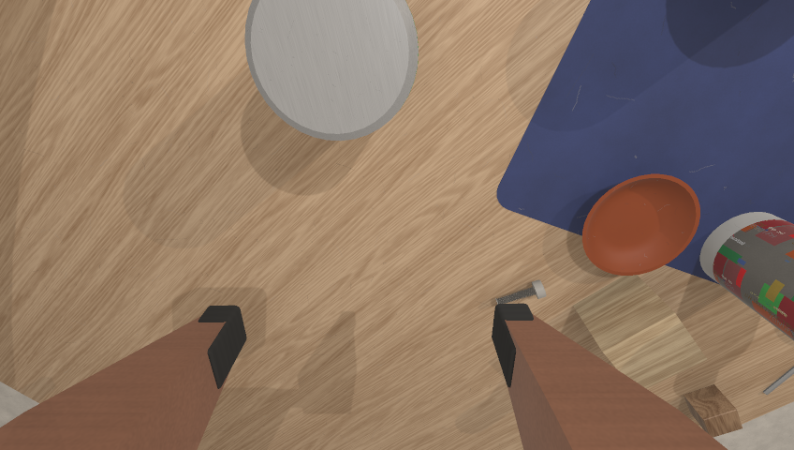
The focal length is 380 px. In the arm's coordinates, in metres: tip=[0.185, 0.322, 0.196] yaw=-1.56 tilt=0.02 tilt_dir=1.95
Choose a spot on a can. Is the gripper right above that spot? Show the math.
Can: at (332, 62)
Going straight down, the gripper lands at: (393, 151)
Error right in the image ≈ -0.019 m
Error up in the image ≈ 0.065 m
Image right, in the arm's axes = (cos(yaw), sin(yaw)) = (cos(-1.56), sin(-1.56)) = (0.011, -1.000)
Image up, in the arm's axes = (-sin(yaw), cos(yaw)) = (1.000, 0.011)
Move = error right × image right + error up × image up = -0.019 × (0.011, -1.000) + 0.065 × (1.000, 0.011) = (0.065, 0.020) m
Target = tip + move = (0.185, 0.322) + (0.065, 0.020) = (0.250, 0.342) m
Distance to move = √(0.065² + 0.020²) = 0.068 m
Lined up (within 0.02 m)? 0.068 ≥ 0.02, so no
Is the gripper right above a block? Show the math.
Block: at (713, 411)
Going straight down, the gripper lands at: (393, 151)
Error right in the image ≈ 0.298 m
Error up in the image ≈ -0.245 m
Image right, in the arm's axes = (cos(yaw), sin(yaw)) = (cos(-1.56), sin(-1.56)) = (0.011, -1.000)
Image up, in the arm's axes = (-sin(yaw), cos(yaw)) = (1.000, 0.011)
Move = error right × image right + error up × image up = 0.298 × (0.011, -1.000) + (-0.245) × (1.000, 0.011) = (-0.242, -0.301) m
Target = tip + move = (0.185, 0.322) + (-0.242, -0.301) = (-0.057, 0.021) m
Distance to move = √((-0.242)² + (-0.301)²) = 0.386 m
Lined up (within 0.02 m)? 0.386 ≥ 0.02, so no
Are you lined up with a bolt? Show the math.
Bolt: at (524, 293)
Going straight down, the gripper lands at: (393, 151)
Error right in the image ≈ 0.111 m
Error up in the image ≈ -0.122 m
Image right, in the arm's axes = (cos(yaw), sin(yaw)) = (cos(-1.56), sin(-1.56)) = (0.011, -1.000)
Image up, in the arm's axes = (-sin(yaw), cos(yaw)) = (1.000, 0.011)
Move = error right × image right + error up × image up = 0.111 × (0.011, -1.000) + (-0.122) × (1.000, 0.011) = (-0.121, -0.112) m
Target = tip + move = (0.185, 0.322) + (-0.121, -0.112) = (0.064, 0.210) m
Distance to move = √((-0.121)² + (-0.112)²) = 0.165 m
Lined up (within 0.02 m)? 0.165 ≥ 0.02, so no
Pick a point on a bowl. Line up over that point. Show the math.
Bowl: at (640, 224)
Going straight down, the gripper lands at: (393, 151)
Error right in the image ≈ 0.196 m
Error up in the image ≈ -0.060 m
Image right, in the arm's axes = (cos(yaw), sin(yaw)) = (cos(-1.56), sin(-1.56)) = (0.011, -1.000)
Image up, in the arm's axes = (-sin(yaw), cos(yaw)) = (1.000, 0.011)
Move = error right × image right + error up × image up = 0.196 × (0.011, -1.000) + (-0.060) × (1.000, 0.011) = (-0.058, -0.197) m
Target = tip + move = (0.185, 0.322) + (-0.058, -0.197) = (0.127, 0.125) m
Distance to move = √((-0.058)² + (-0.197)²) = 0.205 m
Lined up already (within 0.02 m)? 0.205 ≥ 0.02, so no
